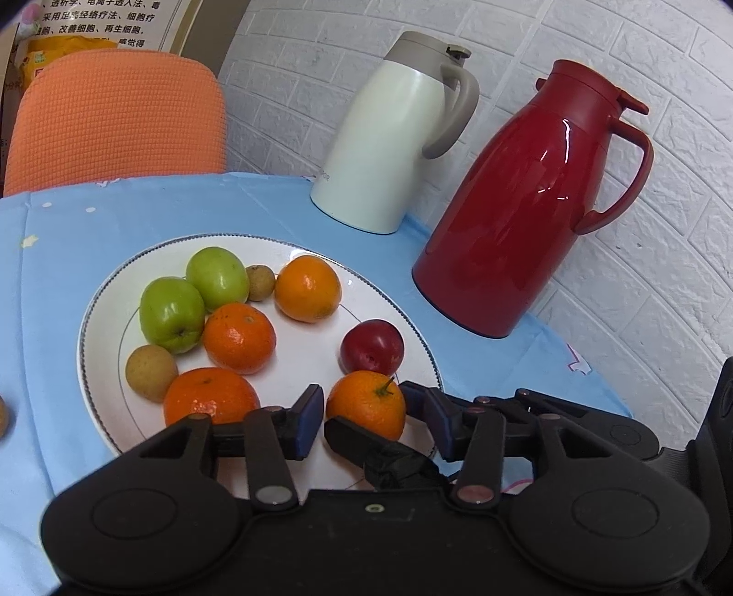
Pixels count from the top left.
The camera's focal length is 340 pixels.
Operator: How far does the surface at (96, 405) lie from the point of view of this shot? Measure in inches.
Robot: Around 3.8 inches.
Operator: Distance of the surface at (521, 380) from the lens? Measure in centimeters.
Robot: 30.4 centimeters.
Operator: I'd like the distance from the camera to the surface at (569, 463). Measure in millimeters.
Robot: It's roughly 63 millimeters from the lens.
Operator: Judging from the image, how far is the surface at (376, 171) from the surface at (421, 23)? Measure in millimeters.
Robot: Just about 295 millimeters.
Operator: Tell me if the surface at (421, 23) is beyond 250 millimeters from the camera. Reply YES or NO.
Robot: YES
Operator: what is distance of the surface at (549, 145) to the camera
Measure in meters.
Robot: That's 0.249 meters.
